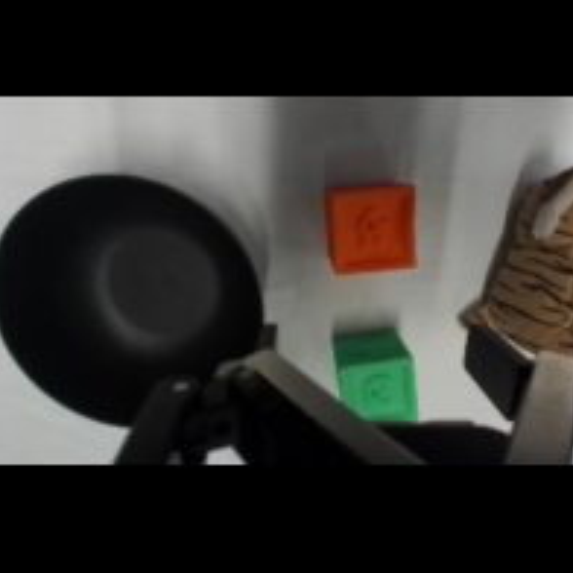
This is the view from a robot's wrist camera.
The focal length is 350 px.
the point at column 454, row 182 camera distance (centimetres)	26.9
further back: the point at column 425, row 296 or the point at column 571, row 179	point at column 425, row 296
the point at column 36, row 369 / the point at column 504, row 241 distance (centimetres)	36.8
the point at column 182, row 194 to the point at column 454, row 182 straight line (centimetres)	20.2
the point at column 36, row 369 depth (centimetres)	26.0
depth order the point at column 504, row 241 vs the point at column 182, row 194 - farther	point at column 504, row 241
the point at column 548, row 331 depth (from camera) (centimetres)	24.0
